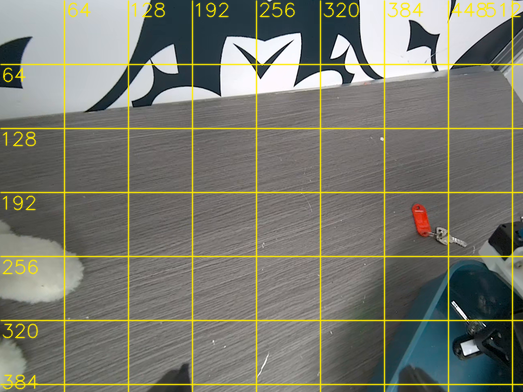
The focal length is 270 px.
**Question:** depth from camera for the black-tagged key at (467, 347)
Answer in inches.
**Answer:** 12.4

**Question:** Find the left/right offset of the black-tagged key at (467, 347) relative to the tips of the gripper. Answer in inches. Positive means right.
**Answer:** 8.2

